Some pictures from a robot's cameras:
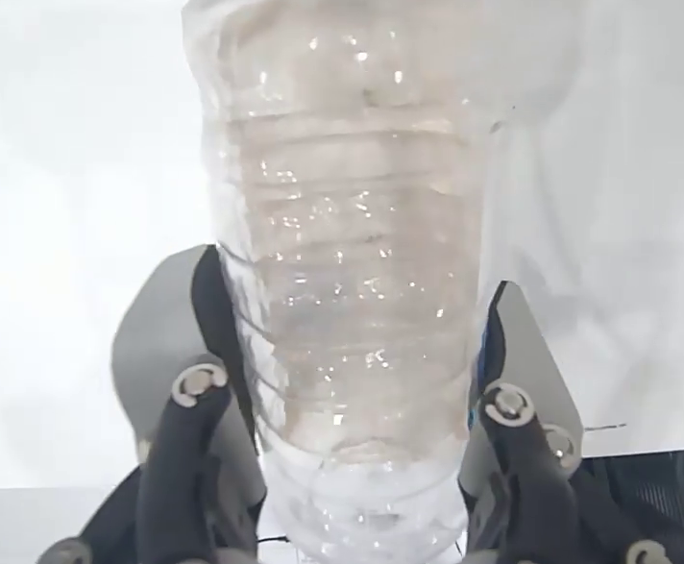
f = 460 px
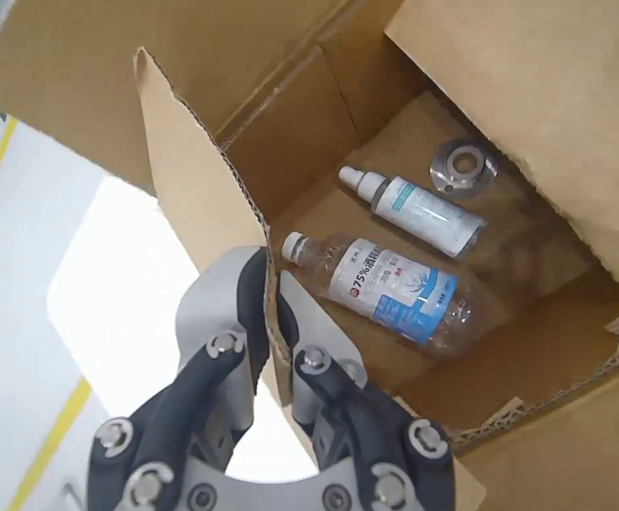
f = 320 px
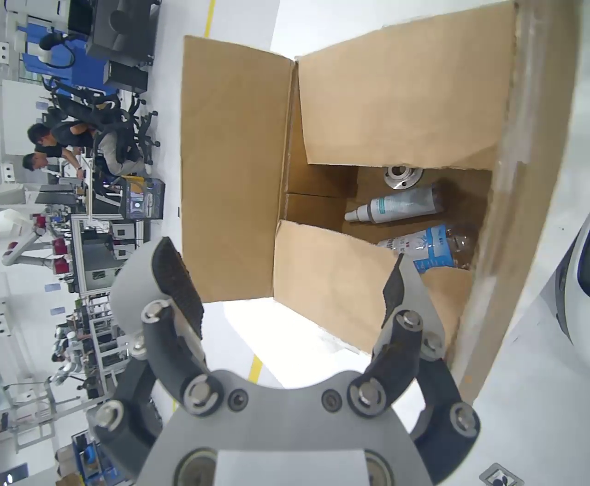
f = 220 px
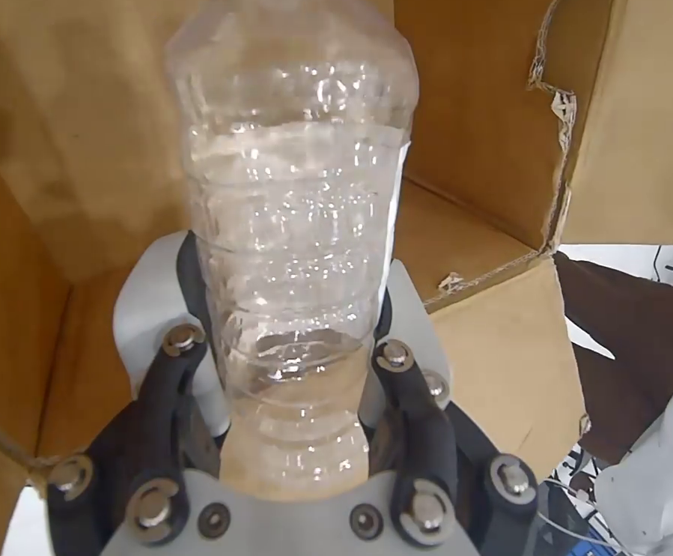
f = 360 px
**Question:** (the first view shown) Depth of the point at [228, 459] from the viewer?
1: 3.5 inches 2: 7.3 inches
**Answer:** 1

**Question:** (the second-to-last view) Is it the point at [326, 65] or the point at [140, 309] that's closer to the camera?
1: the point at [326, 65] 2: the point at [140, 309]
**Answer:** 2

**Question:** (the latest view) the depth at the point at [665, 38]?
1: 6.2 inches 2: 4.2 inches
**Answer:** 1

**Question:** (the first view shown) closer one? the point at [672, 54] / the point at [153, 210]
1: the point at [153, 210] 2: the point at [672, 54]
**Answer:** 2

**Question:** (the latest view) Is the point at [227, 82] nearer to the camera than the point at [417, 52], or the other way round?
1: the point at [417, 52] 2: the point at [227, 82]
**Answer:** 2

